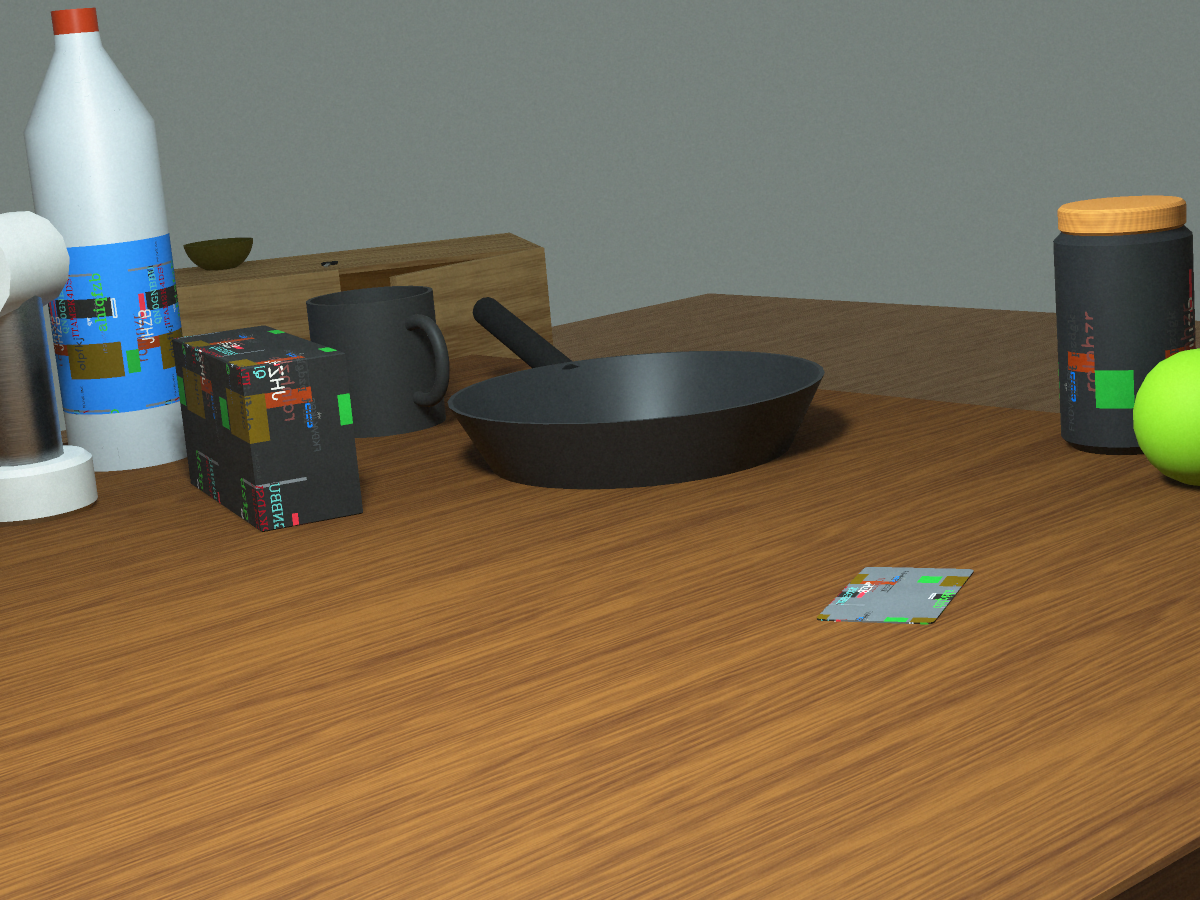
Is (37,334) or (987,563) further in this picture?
(37,334)

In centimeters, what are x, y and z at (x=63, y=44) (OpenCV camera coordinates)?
(-36.1, -27.3, 136.3)

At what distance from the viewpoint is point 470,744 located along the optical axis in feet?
2.601

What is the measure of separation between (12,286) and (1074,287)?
62.9 cm

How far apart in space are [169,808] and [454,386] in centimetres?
87.7

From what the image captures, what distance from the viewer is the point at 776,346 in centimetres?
637.4

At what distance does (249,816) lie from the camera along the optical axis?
738 mm

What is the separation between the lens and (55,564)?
114.3 cm

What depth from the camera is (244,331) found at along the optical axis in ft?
4.290

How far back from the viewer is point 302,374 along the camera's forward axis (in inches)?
46.09

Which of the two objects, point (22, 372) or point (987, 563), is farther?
point (22, 372)

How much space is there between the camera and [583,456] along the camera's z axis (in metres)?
1.194

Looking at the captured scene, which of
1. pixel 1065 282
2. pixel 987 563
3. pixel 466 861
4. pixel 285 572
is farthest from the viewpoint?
pixel 1065 282

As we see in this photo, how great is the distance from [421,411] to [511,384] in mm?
101

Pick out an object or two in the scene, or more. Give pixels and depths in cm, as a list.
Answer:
- box [268,426]: 116.7 cm
- mug [386,355]: 142.0 cm

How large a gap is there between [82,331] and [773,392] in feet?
1.539

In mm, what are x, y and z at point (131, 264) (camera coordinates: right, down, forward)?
(-317, -126, 1371)

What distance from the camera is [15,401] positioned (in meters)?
1.248
